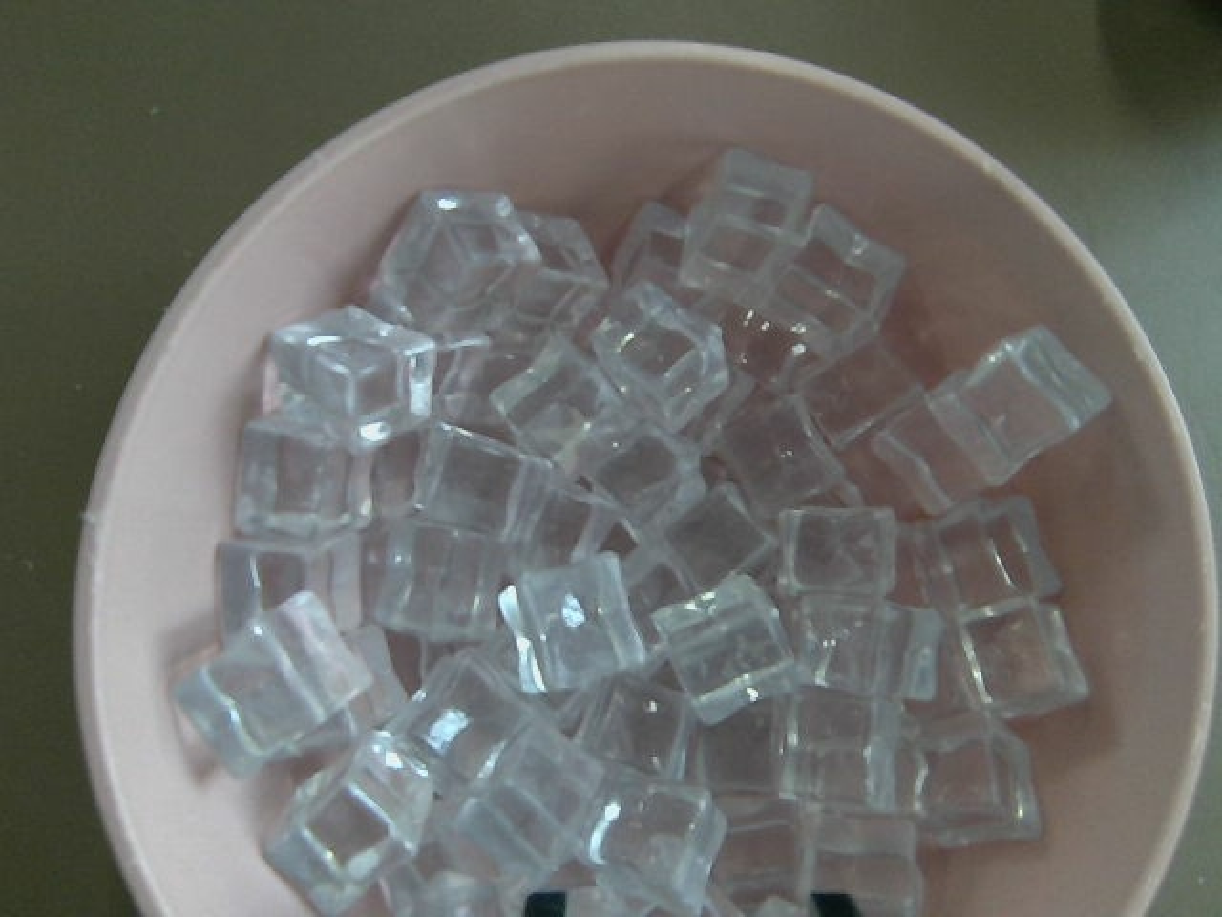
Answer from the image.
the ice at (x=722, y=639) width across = 3 cm.
